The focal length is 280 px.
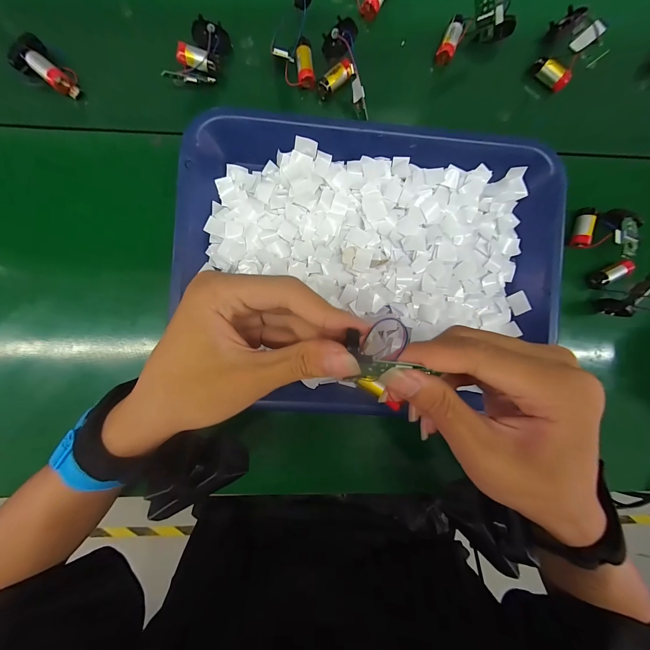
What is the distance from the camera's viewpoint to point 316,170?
10.34 inches

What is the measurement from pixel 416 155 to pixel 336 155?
2.89 inches

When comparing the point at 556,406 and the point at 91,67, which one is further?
the point at 91,67

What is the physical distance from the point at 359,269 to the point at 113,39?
0.913 metres

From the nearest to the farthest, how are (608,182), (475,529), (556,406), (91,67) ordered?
(556,406) → (475,529) → (608,182) → (91,67)

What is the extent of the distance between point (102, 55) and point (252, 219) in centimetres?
81.9

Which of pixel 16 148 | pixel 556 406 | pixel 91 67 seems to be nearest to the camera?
pixel 556 406

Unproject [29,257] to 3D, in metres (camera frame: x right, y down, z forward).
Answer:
(-0.597, -0.136, 0.576)

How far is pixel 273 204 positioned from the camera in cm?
25.8

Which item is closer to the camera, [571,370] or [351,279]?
[571,370]

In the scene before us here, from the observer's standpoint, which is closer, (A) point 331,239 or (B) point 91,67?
(A) point 331,239

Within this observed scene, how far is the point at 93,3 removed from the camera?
620mm

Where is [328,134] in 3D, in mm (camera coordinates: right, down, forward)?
(3, -165, 245)

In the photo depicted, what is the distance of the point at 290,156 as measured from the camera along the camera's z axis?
10.11 inches

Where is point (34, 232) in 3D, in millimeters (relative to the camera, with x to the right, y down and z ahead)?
(-581, -185, 568)

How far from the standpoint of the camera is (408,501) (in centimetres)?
32.1

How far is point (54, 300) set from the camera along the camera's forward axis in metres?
0.653

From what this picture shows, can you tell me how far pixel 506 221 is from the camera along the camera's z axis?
276 millimetres

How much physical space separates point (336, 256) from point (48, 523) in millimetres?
281

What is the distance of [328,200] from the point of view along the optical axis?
26.1cm

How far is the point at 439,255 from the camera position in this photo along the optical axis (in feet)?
0.874

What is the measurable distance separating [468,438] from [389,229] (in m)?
0.195

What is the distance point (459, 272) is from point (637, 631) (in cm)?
30.5
